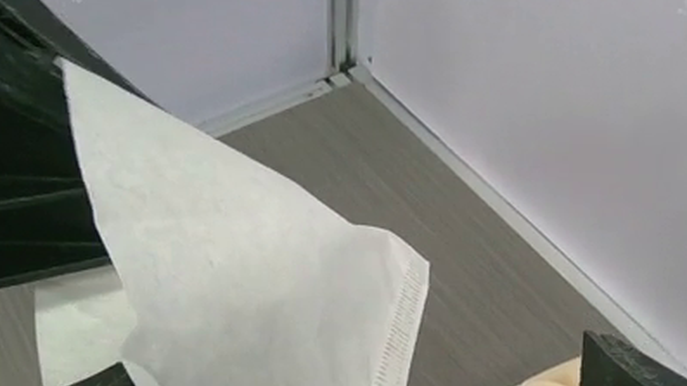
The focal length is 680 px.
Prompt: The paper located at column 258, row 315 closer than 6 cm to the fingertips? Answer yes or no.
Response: Yes

